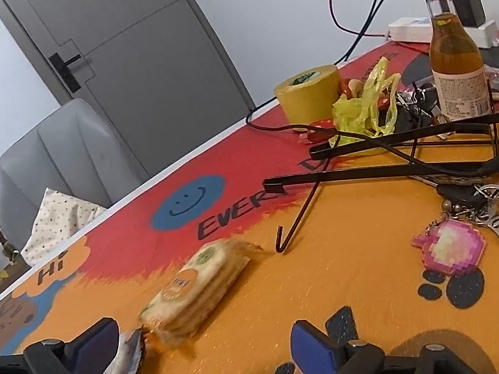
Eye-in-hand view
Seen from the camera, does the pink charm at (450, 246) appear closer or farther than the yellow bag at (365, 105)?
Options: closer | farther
closer
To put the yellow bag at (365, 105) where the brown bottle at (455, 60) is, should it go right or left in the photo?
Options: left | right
right
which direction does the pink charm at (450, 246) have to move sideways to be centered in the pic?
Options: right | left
left
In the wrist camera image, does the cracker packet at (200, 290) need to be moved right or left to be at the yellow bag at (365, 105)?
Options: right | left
right
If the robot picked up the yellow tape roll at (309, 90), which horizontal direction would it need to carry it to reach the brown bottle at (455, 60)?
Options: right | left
right
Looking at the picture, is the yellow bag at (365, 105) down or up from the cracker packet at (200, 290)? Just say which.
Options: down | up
up
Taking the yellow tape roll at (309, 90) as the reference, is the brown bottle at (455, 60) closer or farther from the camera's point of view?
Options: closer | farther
closer
